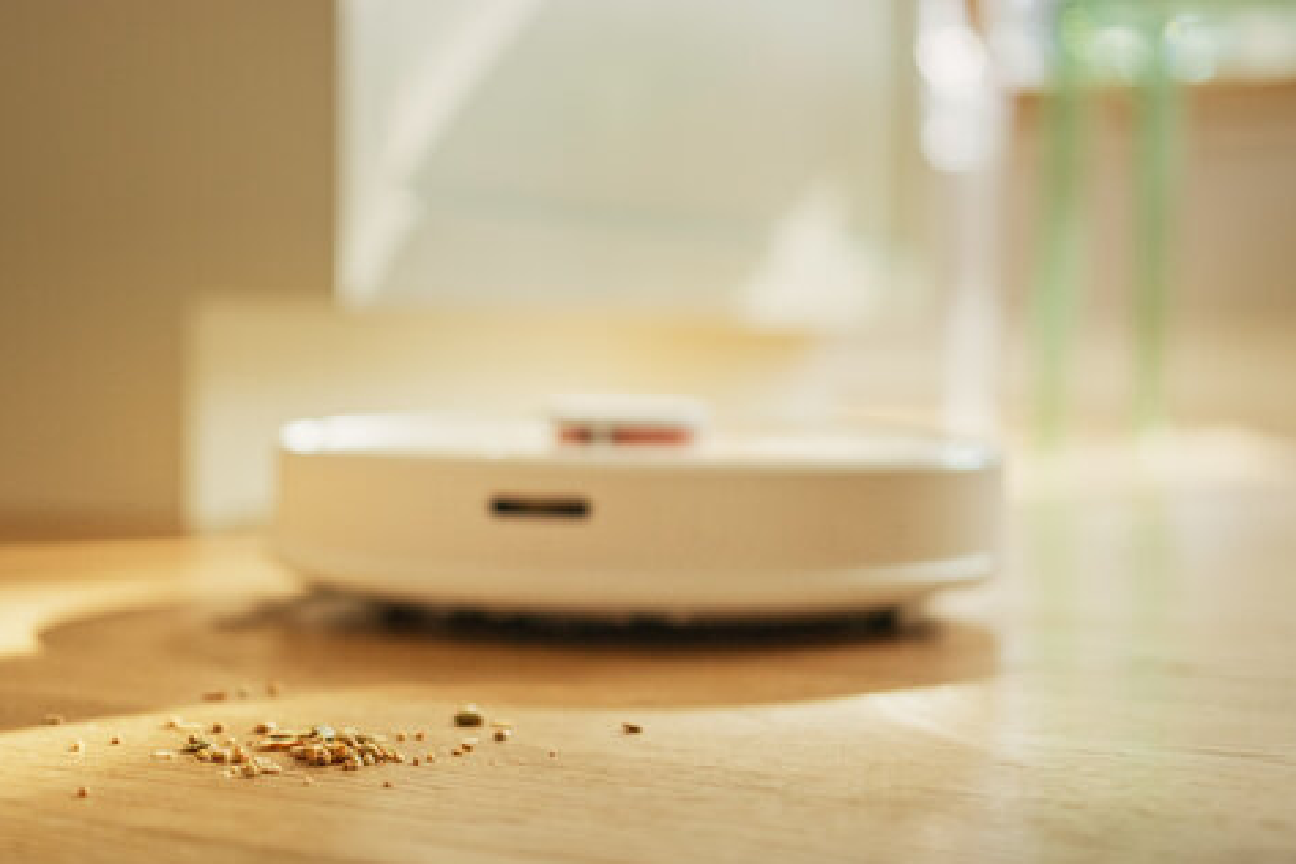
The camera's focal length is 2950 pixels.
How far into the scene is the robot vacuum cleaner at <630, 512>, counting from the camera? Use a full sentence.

In camera coordinates, the robot vacuum cleaner at <630, 512> has a depth of 141 centimeters.

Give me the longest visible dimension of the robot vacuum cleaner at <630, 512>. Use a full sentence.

Taking its longest dimension, the robot vacuum cleaner at <630, 512> measures about 34 centimeters.

